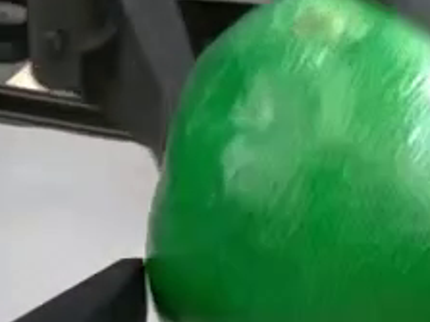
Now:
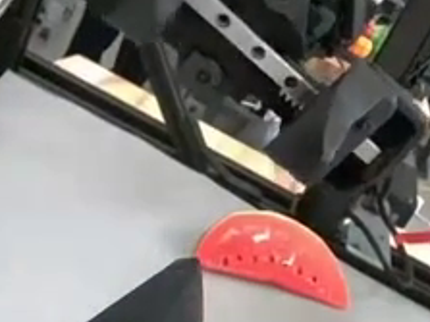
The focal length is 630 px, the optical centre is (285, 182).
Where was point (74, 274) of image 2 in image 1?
out of view
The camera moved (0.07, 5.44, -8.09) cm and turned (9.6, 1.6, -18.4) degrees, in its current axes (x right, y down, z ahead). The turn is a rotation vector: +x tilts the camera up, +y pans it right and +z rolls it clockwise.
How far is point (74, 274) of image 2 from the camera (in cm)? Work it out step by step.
In image 1: out of view, so can't triangulate
Estimated depth ≈ 42.9 cm
